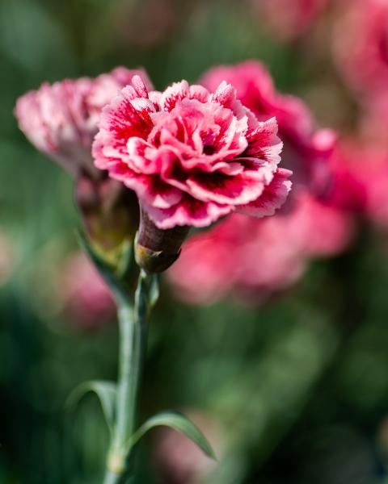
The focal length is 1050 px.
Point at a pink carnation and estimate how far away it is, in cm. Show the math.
Pixel: (191, 153)
Edge pixels: (99, 124), (290, 184)
Size in the image = sqrt((290 - 99)^2 + (184 - 124)^2) = 200 px
Actual size: about 4.5 cm
Distance = focal length * actual size / size in the image = 1050 * 4.5 / 200 = 23.6 cm
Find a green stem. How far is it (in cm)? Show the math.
Pixel: (128, 377)
Edge pixels: (115, 482), (141, 273)
Size in the image = sqrt((141 - 115)^2 + (482 - 273)^2) = 211 px
Actual size: about 5.6 cm
Distance = focal length * actual size / size in the image = 1050 * 5.6 / 211 = 27.9 cm
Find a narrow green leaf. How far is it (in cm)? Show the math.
Pixel: (177, 426)
Edge pixels: (142, 424), (205, 437)
Size in the image = sqrt((205 - 142)^2 + (437 - 424)^2) = 64 px
Actual size: about 1.7 cm
Distance = focal length * actual size / size in the image = 1050 * 1.7 / 64 = 27.9 cm
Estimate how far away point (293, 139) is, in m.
0.31
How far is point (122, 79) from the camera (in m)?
0.29
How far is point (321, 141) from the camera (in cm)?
31.5
